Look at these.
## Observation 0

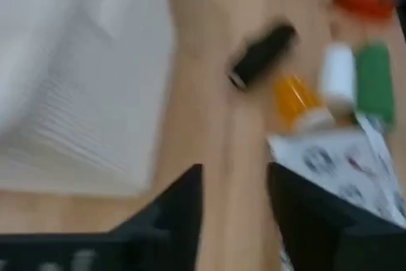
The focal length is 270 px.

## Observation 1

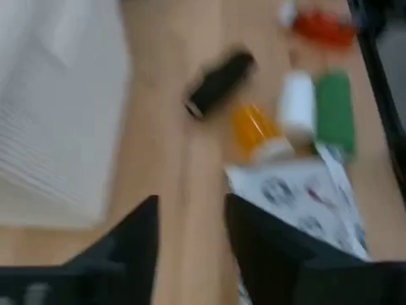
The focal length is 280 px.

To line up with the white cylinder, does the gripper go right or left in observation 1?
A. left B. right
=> B
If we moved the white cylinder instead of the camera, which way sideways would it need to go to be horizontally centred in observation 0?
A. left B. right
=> A
